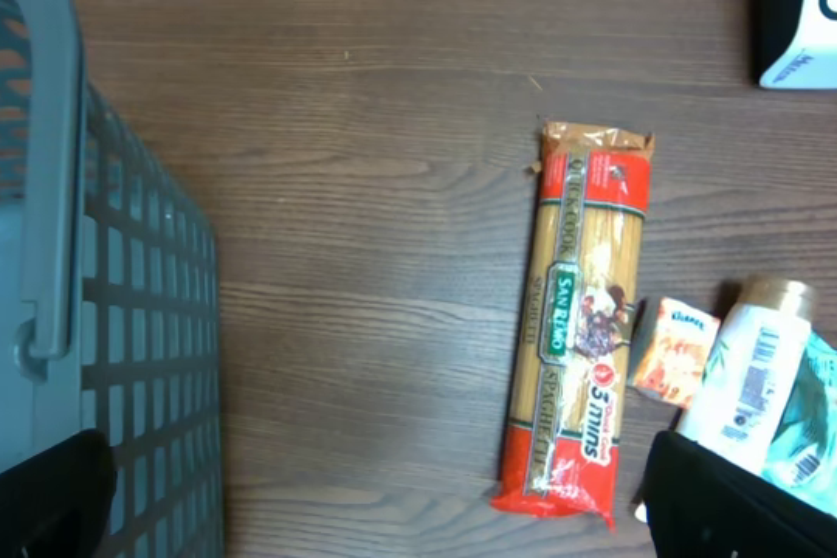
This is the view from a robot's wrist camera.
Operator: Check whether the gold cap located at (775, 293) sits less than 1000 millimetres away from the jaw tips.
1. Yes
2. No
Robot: 1
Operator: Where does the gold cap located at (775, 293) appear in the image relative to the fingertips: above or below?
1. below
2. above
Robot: 2
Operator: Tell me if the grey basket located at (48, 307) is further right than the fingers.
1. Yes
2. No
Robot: 2
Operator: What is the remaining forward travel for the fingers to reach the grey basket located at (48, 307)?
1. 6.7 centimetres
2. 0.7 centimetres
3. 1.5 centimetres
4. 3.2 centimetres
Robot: 1
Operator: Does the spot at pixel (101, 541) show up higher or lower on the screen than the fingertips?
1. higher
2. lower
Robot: 2
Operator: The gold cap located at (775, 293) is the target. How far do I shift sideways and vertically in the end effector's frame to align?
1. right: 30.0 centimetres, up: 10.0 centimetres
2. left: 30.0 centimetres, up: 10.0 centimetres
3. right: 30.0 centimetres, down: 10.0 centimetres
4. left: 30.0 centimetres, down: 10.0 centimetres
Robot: 3
